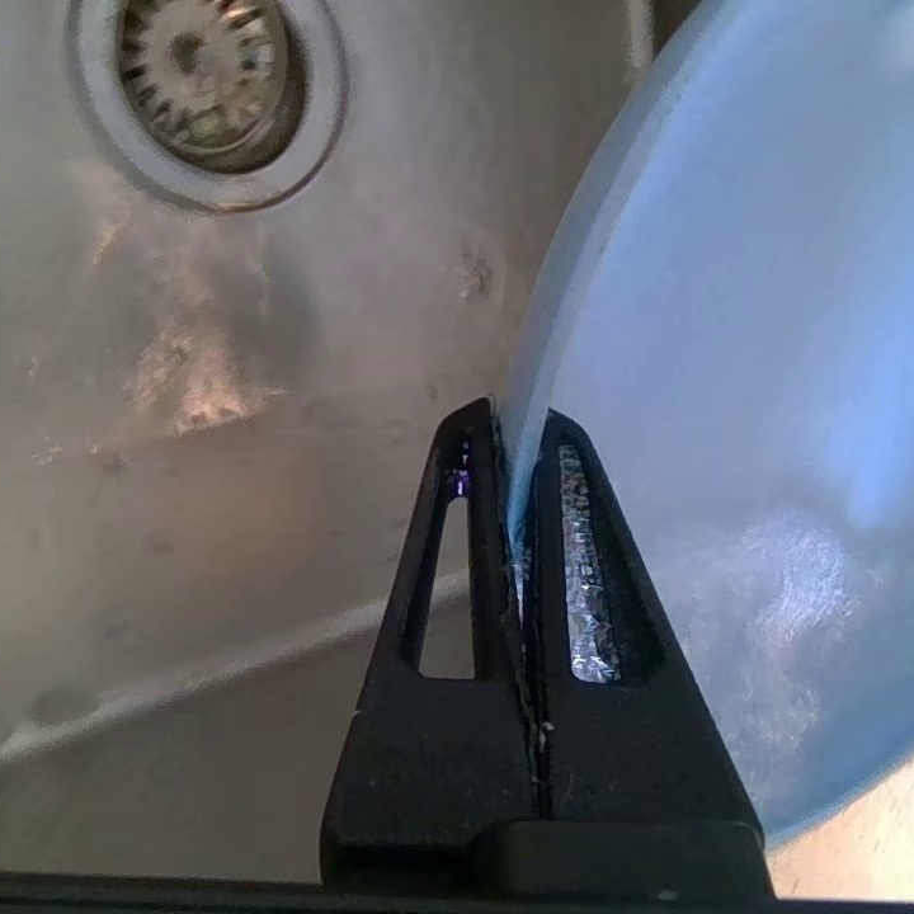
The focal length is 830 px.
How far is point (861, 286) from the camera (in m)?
0.196
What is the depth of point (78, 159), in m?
0.330
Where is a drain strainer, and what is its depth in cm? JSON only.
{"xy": [211, 74], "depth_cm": 34.7}
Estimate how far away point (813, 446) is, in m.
0.203
